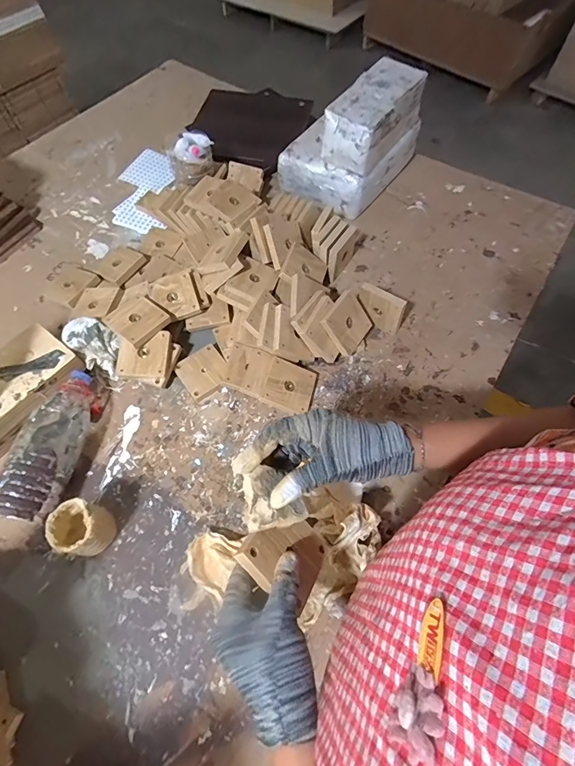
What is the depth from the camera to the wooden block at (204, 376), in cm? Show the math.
Edges: (183, 385), (224, 359)
Actual span across the view ≈ 8.6 cm
Span in pixels = √((224 − 183)² + (385 − 359)²) = 49 px
Focal length ≈ 390 px
Distance from the camera = focal length × actual span / span in pixels = 390 × 8.6 / 49 = 68.4 cm
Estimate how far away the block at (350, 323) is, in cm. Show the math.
Edges: (333, 303), (361, 344)
Actual span across the view ≈ 8.6 cm
Span in pixels = √((361 − 333)² + (344 − 303)²) = 50 px
Distance from the camera = focal length × actual span / span in pixels = 390 × 8.6 / 50 = 67.1 cm
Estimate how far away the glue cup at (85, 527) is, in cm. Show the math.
Edges: (44, 527), (117, 527)
Actual span across the view ≈ 10.0 cm
Span in pixels = 117 − 44 = 73 px
Distance from the camera = focal length × actual span / span in pixels = 390 × 10.0 / 73 = 53.4 cm
